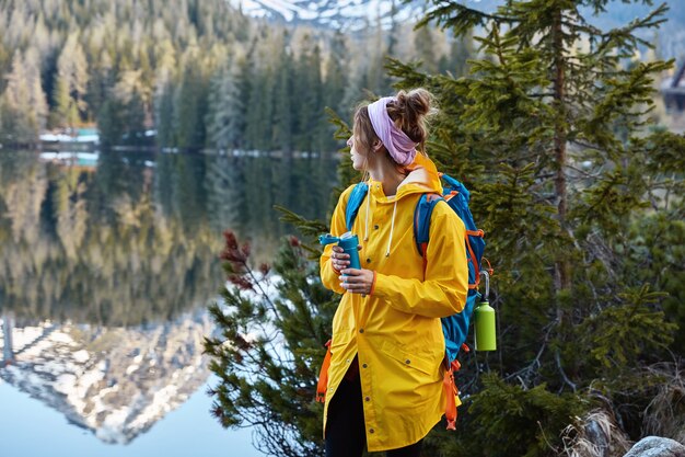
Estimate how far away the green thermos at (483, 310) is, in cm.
308.8
